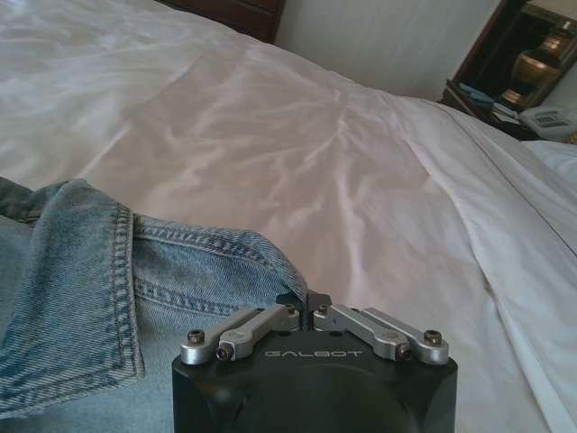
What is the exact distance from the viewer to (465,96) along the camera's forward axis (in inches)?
71.00

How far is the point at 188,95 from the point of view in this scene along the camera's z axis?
699 millimetres

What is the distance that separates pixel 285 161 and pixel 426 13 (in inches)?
115.09

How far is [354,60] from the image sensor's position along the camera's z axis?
10.102 feet

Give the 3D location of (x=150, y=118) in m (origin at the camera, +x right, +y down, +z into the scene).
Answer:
(-0.221, -0.164, 0.578)

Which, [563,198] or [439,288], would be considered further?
[563,198]

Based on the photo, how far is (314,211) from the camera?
0.550m

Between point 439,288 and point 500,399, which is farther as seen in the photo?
point 439,288

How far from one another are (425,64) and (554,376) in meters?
3.196

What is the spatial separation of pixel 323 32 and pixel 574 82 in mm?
1849

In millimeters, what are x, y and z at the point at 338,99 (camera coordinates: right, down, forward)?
(162, -353, 1047)

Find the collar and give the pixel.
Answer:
(181, 262)

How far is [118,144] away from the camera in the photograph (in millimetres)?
500

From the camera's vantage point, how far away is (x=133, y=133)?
530 mm

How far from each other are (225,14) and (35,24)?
2031 mm

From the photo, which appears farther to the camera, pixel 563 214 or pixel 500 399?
pixel 563 214

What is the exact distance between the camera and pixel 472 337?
442 mm

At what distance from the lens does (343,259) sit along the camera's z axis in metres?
0.487
